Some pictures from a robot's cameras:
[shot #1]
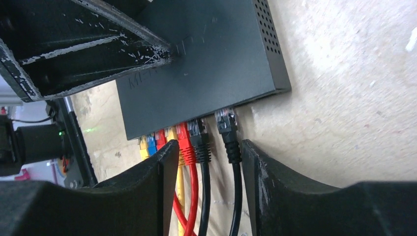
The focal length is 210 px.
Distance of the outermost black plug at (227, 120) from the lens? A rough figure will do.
14 centimeters
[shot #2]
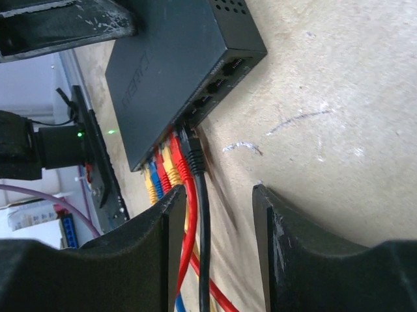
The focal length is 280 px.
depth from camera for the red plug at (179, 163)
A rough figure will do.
18 centimeters
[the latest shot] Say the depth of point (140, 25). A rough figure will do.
19 centimeters
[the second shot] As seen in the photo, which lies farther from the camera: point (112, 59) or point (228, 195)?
Point (112, 59)
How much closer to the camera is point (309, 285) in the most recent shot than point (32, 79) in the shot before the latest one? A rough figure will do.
5 centimeters
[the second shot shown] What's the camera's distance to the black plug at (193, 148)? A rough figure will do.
17 centimeters
